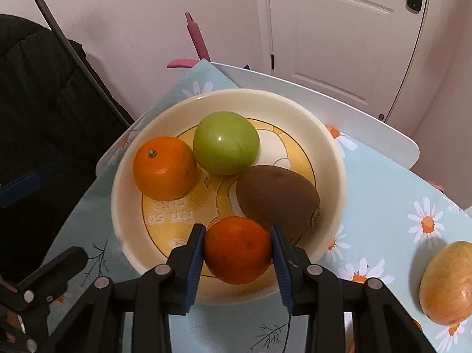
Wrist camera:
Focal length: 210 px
Reading across the image the way English is read, which one comes earlier, the small orange at (163, 165) or the kiwi?
=> the small orange
Would turning the camera left swing it toward or away from the small orange at (163, 165)?
=> toward
